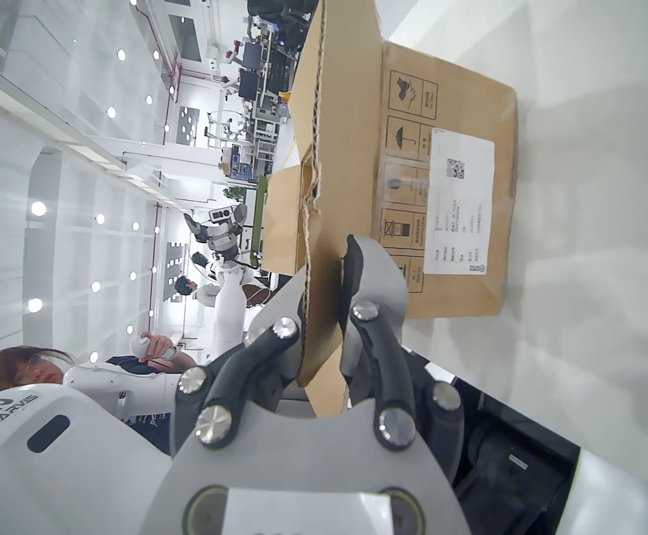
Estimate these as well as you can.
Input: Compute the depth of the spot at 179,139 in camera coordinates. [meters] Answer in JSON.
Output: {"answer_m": 6.542}
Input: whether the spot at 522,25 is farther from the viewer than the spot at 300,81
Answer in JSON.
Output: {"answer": false}
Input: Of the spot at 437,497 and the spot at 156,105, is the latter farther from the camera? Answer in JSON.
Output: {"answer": true}
